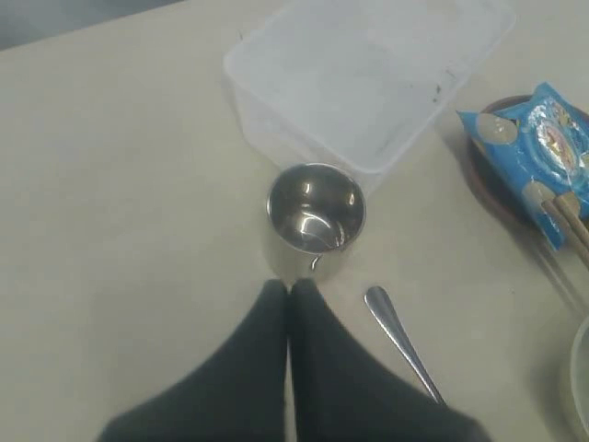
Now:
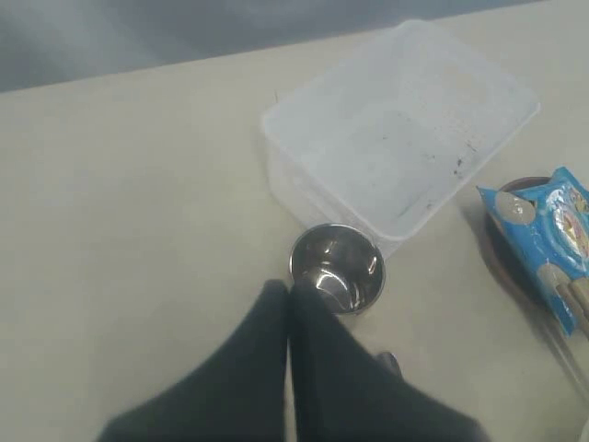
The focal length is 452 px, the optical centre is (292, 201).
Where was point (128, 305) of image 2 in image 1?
[109, 269]
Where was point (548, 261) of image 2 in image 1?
[533, 178]
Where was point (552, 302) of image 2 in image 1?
[539, 219]
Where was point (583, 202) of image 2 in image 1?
[566, 115]
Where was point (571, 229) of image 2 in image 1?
[555, 144]
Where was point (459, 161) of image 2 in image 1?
[438, 88]
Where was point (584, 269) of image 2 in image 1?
[570, 183]
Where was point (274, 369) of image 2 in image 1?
on the gripper
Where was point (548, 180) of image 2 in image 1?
[530, 97]
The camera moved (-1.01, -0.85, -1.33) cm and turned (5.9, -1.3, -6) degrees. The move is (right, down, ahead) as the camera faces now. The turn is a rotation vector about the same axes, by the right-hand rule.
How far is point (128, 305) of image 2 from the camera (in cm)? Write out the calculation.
Match in image 1: (109, 269)
Lens distortion: small
With the camera's turn undone = (109, 269) rotated by (-5.9, 1.3, 6) degrees = (109, 297)
Disparity in x = 109 - 128 = -19 px
Pixels from centre = 109 - 292 = -183 px
Depth = (focal length × move right - pixels from centre × move ahead) / disparity = (452 × (-1.01) - (-183) × (-1.33)) / (-19) = (-456.52 - 243.39) / (-19) = -699.91 / (-19) = 36.8 cm
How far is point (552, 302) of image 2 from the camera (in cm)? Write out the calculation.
Match in image 1: (539, 219)
Lens distortion: small
With the camera's turn undone = (539, 219) rotated by (-5.9, 1.3, 6) degrees = (550, 293)
Disparity in y = 293 - 302 = -9 px, too small to triangulate
Depth ≈ 35.6 cm
